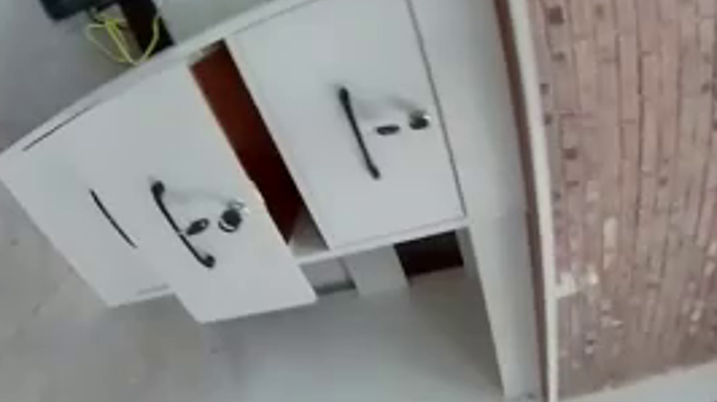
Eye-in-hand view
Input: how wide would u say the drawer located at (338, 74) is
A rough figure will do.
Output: Approx. 18 centimeters
